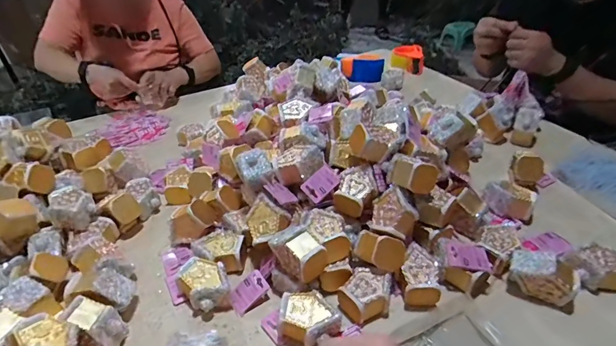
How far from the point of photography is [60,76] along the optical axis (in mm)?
1133

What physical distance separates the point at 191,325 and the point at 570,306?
1.806 ft

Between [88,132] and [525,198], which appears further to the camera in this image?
[88,132]

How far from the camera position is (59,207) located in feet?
2.020

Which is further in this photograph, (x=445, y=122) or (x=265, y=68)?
(x=265, y=68)

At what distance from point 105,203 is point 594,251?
806 millimetres

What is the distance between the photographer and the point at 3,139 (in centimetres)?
65.6

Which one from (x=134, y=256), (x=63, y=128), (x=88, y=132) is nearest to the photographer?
(x=134, y=256)

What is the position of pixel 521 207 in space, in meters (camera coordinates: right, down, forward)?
(0.379, 0.062, 0.663)

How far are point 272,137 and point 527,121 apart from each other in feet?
1.899

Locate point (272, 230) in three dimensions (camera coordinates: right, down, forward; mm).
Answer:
(-55, 89, 582)

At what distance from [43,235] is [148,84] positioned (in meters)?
0.561

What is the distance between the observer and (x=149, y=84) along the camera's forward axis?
1043 millimetres

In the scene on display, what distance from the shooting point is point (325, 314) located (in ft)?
1.652

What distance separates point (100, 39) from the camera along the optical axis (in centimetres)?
113.7

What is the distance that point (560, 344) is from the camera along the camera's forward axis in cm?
50.8

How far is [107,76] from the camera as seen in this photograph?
3.289 feet

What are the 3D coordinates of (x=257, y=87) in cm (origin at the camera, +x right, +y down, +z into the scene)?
(-12.9, -21.7, 94.6)

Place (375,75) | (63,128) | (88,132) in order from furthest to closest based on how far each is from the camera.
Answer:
(375,75)
(88,132)
(63,128)

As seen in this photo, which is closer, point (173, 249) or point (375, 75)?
point (173, 249)

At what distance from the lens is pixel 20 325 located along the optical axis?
1.481 ft

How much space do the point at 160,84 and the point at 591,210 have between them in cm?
106.5

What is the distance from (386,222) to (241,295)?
0.249 meters
